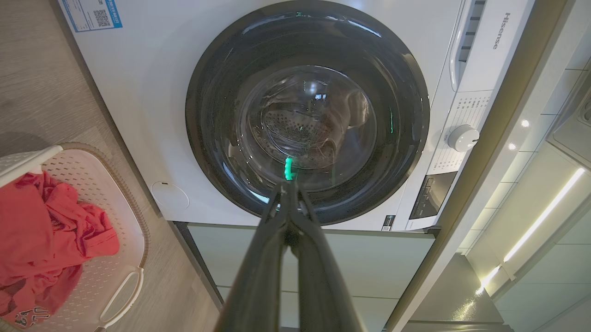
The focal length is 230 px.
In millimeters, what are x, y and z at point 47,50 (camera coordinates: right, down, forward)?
(-465, -205, 396)

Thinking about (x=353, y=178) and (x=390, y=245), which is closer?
(x=353, y=178)

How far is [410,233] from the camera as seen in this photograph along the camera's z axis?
0.65m

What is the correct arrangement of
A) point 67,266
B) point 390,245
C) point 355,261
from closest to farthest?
point 67,266
point 390,245
point 355,261

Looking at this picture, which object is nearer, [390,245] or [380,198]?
[380,198]

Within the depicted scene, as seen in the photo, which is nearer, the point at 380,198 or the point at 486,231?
the point at 380,198

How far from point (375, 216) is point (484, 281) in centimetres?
122.4

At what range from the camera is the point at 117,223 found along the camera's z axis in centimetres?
44.7

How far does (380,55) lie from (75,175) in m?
0.55

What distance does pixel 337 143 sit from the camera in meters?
0.50

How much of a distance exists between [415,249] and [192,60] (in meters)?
0.77

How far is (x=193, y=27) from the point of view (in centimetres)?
38.4

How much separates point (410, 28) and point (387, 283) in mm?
813

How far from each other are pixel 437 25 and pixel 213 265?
0.98 meters

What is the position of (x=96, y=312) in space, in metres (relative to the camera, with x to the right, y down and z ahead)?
(-0.341, 0.266, 0.367)

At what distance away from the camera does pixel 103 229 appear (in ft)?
1.40

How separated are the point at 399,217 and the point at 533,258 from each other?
3.176 ft

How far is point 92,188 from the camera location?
401 millimetres

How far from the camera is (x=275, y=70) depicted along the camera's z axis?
42.0cm

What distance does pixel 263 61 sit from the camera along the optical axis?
39.9cm

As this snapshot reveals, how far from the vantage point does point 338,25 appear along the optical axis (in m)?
0.33

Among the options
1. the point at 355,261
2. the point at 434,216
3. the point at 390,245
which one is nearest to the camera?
the point at 434,216

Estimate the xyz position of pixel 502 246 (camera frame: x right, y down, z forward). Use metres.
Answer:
(1.097, 0.462, 1.146)
